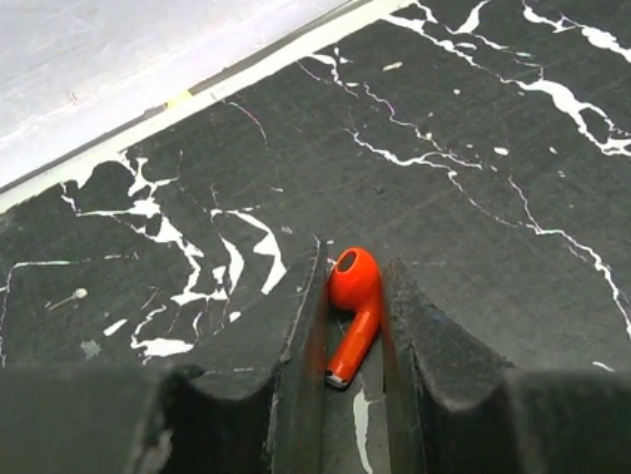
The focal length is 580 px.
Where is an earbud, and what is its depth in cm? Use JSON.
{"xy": [354, 286], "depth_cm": 14.1}
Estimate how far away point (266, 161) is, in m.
0.186
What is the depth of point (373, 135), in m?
0.188
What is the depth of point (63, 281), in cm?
16.6
